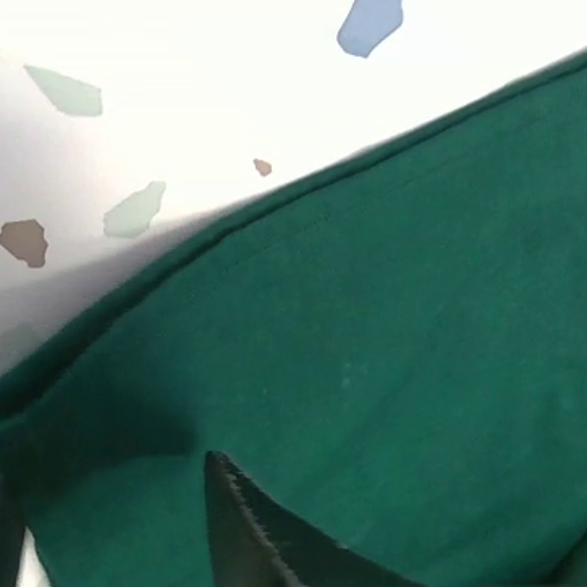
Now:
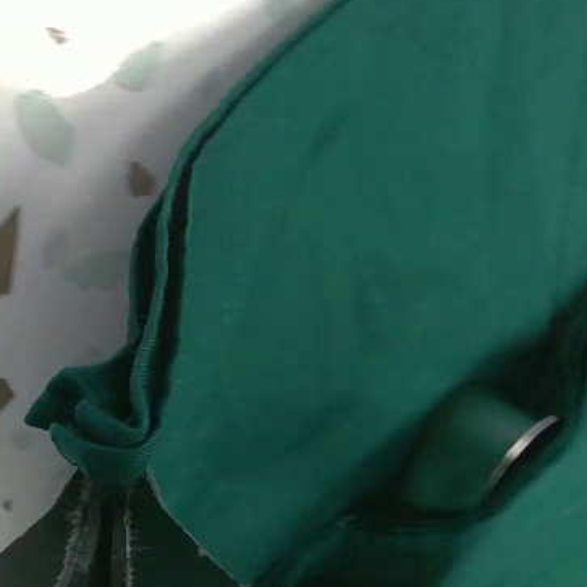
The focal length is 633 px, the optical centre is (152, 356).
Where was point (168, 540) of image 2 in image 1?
on the gripper
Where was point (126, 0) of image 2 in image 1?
[340, 127]
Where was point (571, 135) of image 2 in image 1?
out of view
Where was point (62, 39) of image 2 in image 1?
[265, 171]
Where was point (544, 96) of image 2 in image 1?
out of view
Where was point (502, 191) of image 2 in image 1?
out of view
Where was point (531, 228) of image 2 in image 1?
out of view
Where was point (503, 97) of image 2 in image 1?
out of view
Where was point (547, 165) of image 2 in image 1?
out of view
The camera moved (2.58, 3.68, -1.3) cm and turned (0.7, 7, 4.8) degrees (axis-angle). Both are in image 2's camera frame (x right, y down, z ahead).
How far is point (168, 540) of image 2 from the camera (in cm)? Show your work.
In image 1: it moves with the camera, so can't triangulate
Depth ≈ 9.3 cm
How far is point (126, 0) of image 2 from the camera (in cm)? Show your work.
In image 1: (340, 127)
Lens distortion: small
With the camera's turn undone = (340, 127) rotated by (-0.7, -7, -4.8) degrees = (239, 130)
Parallax in y = 130 − 0 = 130 px
Pixels from centre = 130 − 356 = -226 px
Depth = (focal length × move down − pixels from centre × move ahead) / parallax = (633 × 3.68 − (-226) × (-1.3)) / 130 = (2329.44 − 293.8) / 130 = 2035.64 / 130 = 15.7 cm
